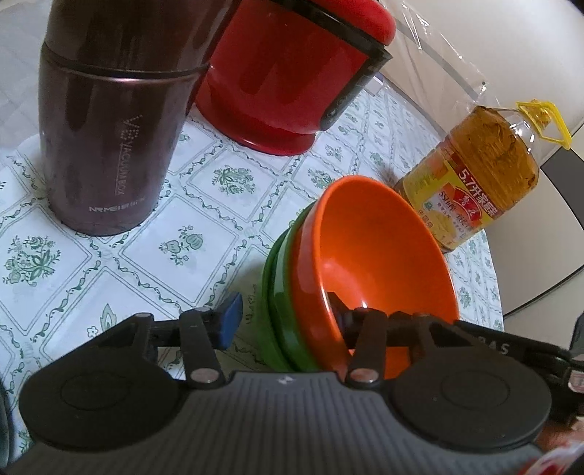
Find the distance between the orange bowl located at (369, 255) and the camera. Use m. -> 0.210 m
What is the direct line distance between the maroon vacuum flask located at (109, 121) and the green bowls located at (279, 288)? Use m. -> 0.122 m
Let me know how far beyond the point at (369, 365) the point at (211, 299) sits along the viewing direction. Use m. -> 0.140 m
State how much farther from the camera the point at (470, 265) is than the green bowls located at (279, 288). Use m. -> 0.390 m
